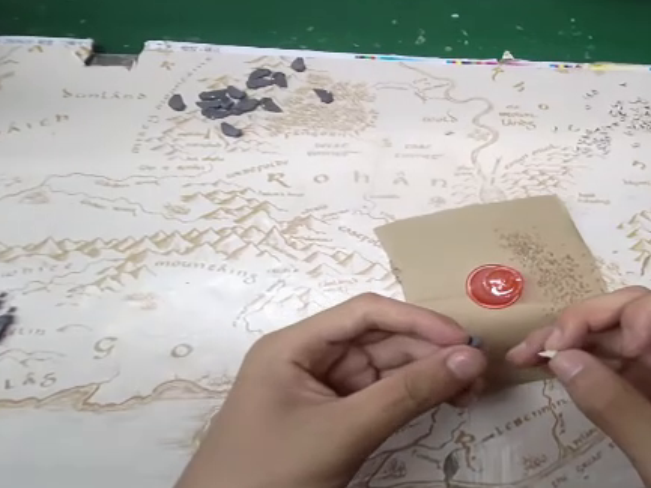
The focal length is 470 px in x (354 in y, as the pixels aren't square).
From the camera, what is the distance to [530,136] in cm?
34.2

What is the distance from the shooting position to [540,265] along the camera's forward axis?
0.309 m

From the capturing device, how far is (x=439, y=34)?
39.4 centimetres

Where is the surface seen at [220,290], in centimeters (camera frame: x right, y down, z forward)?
(-6.5, 3.8, 34.9)

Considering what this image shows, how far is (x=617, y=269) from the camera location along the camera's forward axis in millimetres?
304

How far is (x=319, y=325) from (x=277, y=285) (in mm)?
126

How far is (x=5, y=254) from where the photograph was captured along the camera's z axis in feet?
1.245

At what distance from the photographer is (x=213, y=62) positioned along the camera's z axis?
0.402 metres

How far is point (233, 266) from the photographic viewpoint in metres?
0.352

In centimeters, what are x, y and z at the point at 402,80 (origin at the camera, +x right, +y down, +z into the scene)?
(6.3, -18.2, 37.3)

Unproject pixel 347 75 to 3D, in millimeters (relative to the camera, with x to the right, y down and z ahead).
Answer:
(17, -189, 383)

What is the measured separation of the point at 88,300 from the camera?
36.1 centimetres

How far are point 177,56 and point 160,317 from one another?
27.5cm

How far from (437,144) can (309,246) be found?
142mm

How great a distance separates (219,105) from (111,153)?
0.090 m

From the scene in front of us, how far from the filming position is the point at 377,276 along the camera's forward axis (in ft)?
1.093

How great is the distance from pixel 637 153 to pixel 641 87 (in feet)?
0.288
